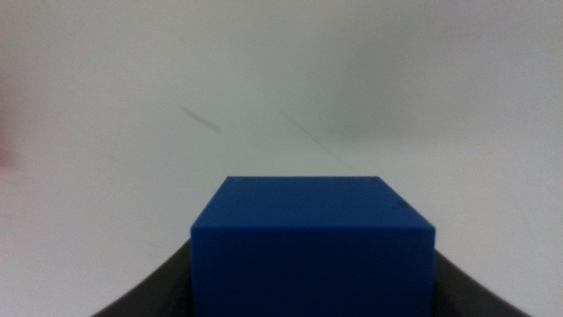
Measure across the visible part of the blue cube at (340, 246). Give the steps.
Actual size ≈ 5.9 cm
Edges: (192, 246), (433, 246)
Size in the image = 433 − 192 = 241 px
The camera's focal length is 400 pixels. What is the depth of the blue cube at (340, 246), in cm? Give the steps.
Distance = focal length × actual size / size in the image = 400 × 5.9 / 241 = 9.8 cm
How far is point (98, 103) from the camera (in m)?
0.221
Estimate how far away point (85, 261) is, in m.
0.228
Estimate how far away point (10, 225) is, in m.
0.226
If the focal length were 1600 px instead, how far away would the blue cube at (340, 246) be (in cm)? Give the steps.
Distance = focal length × actual size / size in the image = 1600 × 5.9 / 241 = 39.2 cm
